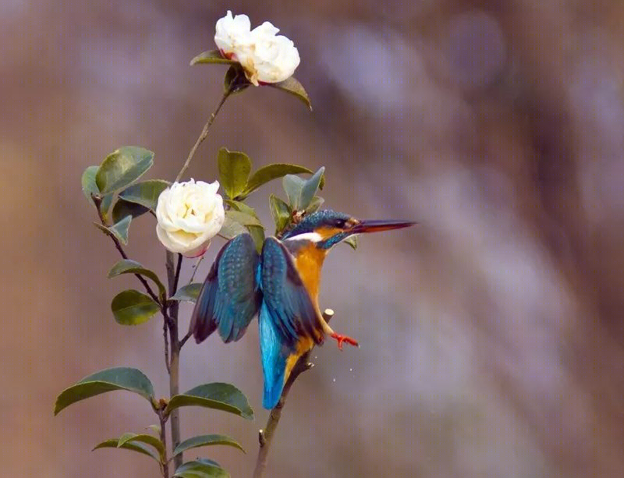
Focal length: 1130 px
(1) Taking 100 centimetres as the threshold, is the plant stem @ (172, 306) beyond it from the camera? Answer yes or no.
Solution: No
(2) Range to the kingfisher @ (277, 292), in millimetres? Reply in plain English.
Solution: The kingfisher @ (277, 292) appears at a camera distance of 651 millimetres.
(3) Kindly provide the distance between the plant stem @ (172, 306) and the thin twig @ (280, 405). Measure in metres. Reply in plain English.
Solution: The distance of the plant stem @ (172, 306) from the thin twig @ (280, 405) is about 0.095 metres.
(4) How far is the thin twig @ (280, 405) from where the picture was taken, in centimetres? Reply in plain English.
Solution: From the lens, the thin twig @ (280, 405) is about 68.6 centimetres away.
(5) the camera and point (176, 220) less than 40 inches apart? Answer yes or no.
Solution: Yes
